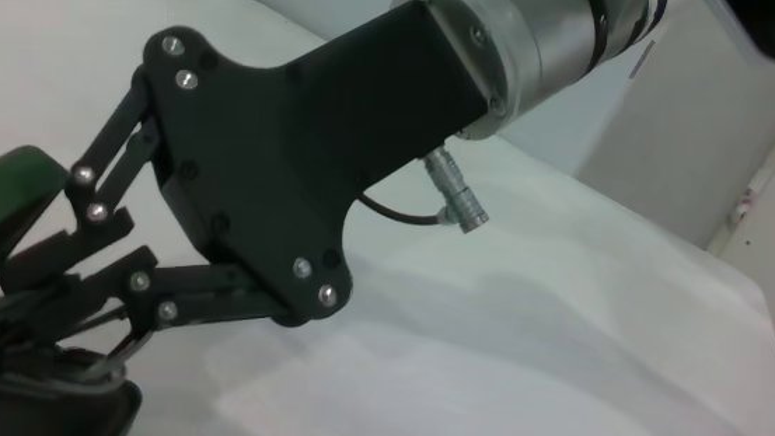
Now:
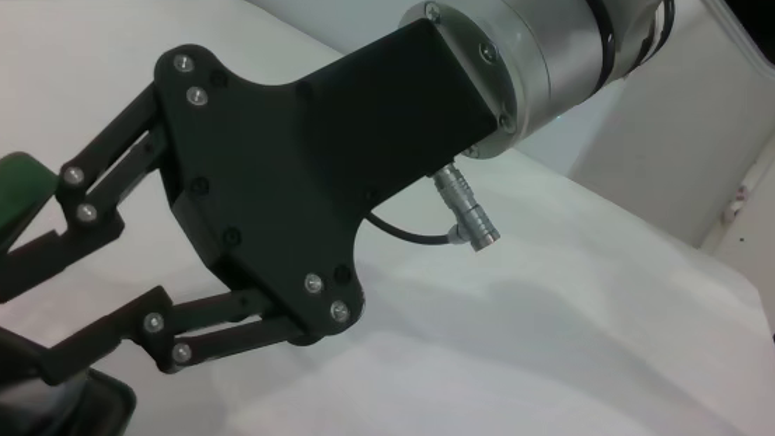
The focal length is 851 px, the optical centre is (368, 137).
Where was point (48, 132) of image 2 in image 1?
[51, 124]
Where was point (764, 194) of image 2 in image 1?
[771, 197]
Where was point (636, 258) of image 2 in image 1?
[634, 257]
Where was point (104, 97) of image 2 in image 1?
[107, 91]
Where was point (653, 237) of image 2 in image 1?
[652, 237]
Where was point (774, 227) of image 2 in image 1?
out of view
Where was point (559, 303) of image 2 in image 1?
[553, 299]
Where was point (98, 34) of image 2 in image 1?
[104, 30]
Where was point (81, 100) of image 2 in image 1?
[85, 93]
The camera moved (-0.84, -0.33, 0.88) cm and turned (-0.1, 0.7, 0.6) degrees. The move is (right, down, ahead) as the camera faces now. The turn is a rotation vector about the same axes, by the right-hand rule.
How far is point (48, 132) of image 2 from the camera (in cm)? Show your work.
Same point in image 1: (51, 124)
Lens distortion: small
With the camera's turn undone = (51, 124) rotated by (0.1, -0.7, -0.6) degrees = (39, 126)
Shift in x = 39 - 48 = -9 px, too small to triangulate
Estimated depth ≈ 44.7 cm
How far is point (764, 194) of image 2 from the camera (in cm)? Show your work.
Same point in image 1: (771, 197)
Lens distortion: small
With the camera's turn undone = (771, 197) rotated by (0.1, -0.7, -0.6) degrees = (759, 191)
Shift in x = 759 - 764 = -5 px, too small to triangulate
Estimated depth ≈ 174.6 cm
